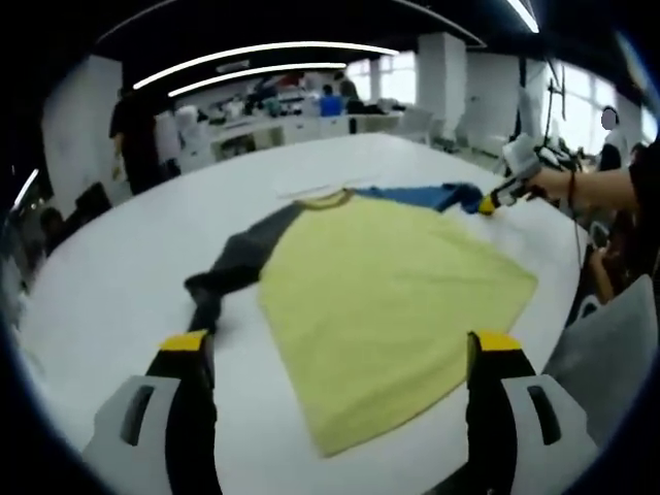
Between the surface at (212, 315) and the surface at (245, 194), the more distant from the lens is the surface at (245, 194).
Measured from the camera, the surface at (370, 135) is 110 centimetres away.
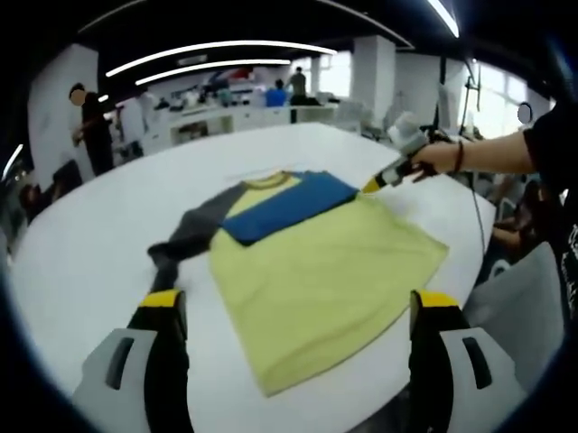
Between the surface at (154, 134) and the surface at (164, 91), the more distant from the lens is the surface at (164, 91).
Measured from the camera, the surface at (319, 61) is 452 centimetres away.
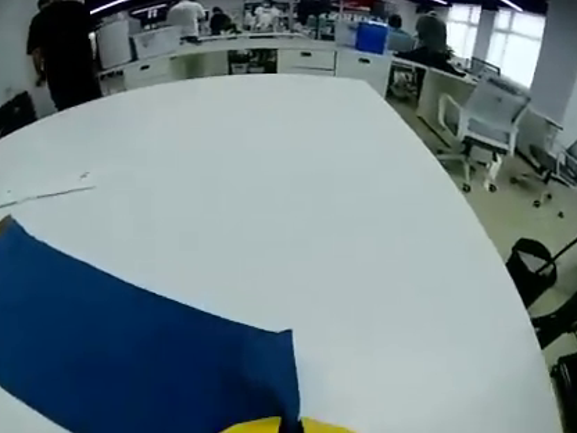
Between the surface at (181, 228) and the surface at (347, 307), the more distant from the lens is the surface at (181, 228).
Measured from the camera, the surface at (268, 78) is 75 centimetres away.
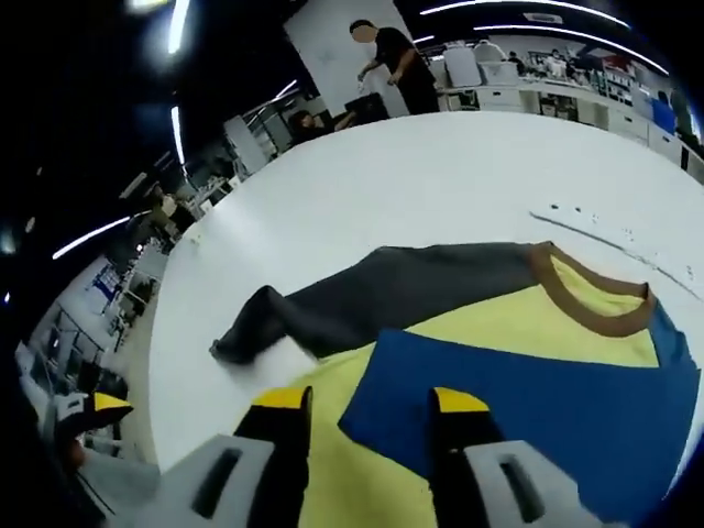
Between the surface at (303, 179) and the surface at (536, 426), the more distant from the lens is the surface at (303, 179).
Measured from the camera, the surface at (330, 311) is 20 centimetres away.
